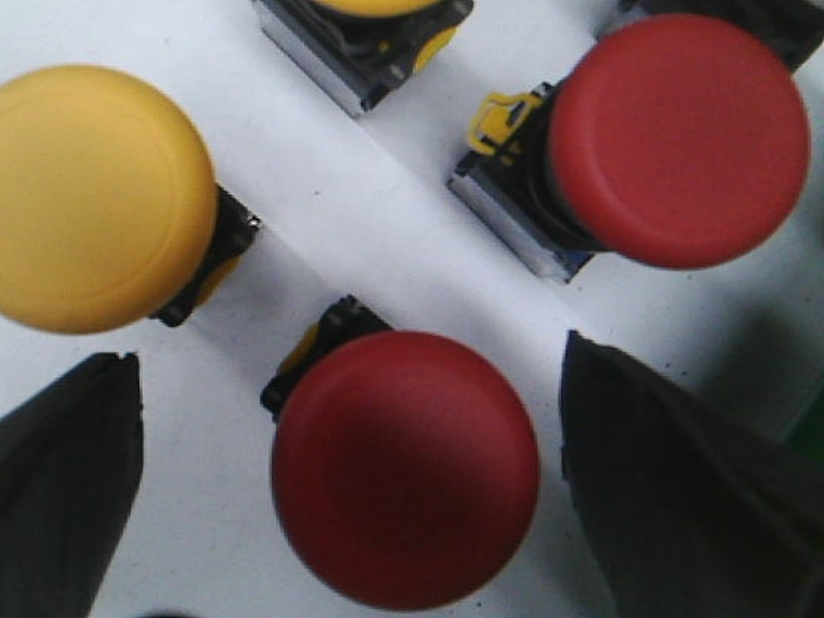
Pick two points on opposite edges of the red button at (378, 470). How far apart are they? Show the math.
Physical size: about 3.7 cm
Edges: (272, 470), (538, 470)
Size in the image = 538 - 272 = 266 px
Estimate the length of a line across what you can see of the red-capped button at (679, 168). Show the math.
Physical size: about 3.7 cm
Edges: (679, 15), (679, 266)
Size in the image = 266 - 15 = 251 px
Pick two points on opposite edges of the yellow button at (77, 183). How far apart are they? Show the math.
Physical size: about 3.7 cm
Edges: (77, 66), (77, 332)
Size in the image = 332 - 66 = 266 px
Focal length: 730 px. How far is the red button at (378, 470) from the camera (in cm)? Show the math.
Distance = focal length * physical size / size in the image = 730 * 3.7 / 266 = 10.2 cm
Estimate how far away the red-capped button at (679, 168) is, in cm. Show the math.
Distance = focal length * physical size / size in the image = 730 * 3.7 / 251 = 10.8 cm
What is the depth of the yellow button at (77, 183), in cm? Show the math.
Distance = focal length * physical size / size in the image = 730 * 3.7 / 266 = 10.2 cm
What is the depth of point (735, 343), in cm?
18.1
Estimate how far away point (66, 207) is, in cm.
10.0
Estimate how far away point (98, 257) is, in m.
0.100
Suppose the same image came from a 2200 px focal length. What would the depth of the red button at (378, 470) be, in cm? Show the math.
Distance = focal length * physical size / size in the image = 2200 * 3.7 / 266 = 30.6 cm
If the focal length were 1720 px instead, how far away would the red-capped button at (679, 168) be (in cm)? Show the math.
Distance = focal length * physical size / size in the image = 1720 * 3.7 / 251 = 25.4 cm
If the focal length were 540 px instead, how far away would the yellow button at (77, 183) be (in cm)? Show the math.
Distance = focal length * physical size / size in the image = 540 * 3.7 / 266 = 7.5 cm
